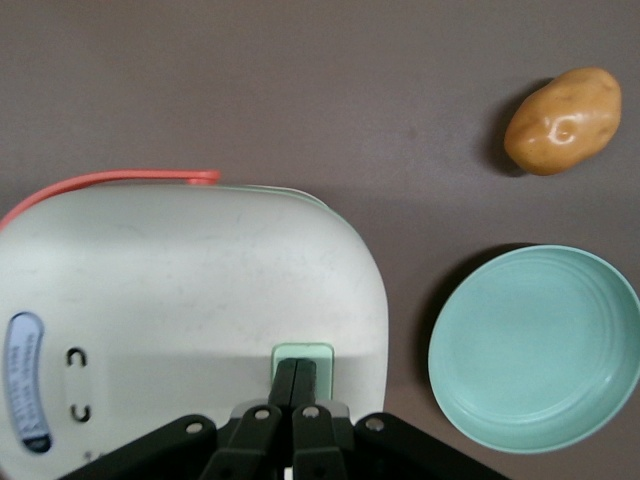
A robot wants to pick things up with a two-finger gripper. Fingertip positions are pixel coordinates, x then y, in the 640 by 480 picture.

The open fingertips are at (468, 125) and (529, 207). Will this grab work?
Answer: No

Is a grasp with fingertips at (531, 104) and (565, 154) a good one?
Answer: No

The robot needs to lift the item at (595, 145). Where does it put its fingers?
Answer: [[529, 77], [577, 171]]

